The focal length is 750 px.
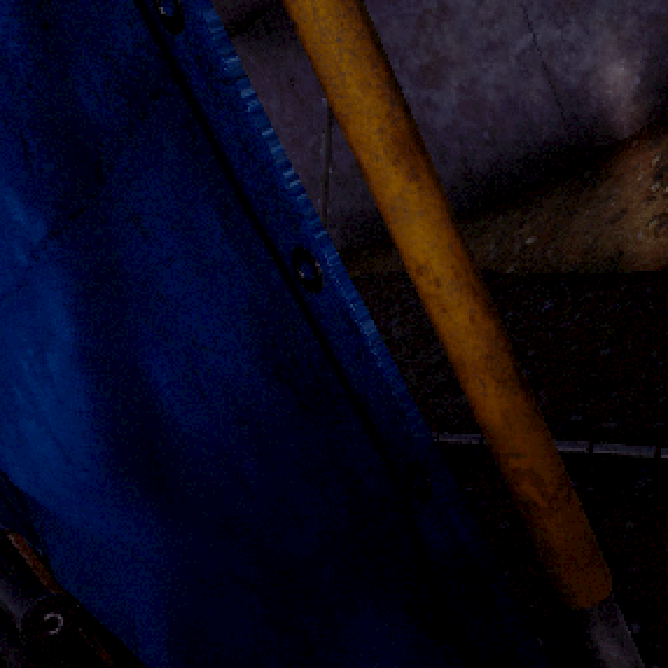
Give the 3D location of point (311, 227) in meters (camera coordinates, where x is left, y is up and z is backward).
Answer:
(0.02, 0.15, -1.05)

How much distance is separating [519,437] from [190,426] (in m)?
0.88

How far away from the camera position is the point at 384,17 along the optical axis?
340 inches

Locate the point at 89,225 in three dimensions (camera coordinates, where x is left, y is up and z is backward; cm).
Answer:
(45, 20, -151)

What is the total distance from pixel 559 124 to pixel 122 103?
7.13 meters

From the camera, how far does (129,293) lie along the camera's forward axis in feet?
5.16

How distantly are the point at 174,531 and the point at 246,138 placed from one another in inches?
59.5

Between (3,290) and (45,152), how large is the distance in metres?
0.63

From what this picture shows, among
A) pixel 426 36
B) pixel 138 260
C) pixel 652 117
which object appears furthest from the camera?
pixel 426 36

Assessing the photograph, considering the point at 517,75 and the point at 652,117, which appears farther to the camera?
the point at 517,75

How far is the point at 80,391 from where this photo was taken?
1854 mm

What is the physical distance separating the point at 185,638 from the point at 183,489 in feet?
3.48

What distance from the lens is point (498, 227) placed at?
7.94m

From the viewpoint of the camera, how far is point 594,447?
3211mm

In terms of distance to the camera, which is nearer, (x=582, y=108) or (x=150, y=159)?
(x=150, y=159)

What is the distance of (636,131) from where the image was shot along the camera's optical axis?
692 cm

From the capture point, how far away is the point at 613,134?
23.4 feet

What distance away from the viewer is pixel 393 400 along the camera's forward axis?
1138mm

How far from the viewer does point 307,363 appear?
1.25 meters

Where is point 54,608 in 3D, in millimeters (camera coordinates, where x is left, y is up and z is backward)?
(1081, -1097, -3160)

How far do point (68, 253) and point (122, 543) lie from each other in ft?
5.12

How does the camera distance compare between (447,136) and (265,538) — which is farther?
(447,136)

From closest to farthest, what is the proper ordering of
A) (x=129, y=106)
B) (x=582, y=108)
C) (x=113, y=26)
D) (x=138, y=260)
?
(x=113, y=26)
(x=129, y=106)
(x=138, y=260)
(x=582, y=108)
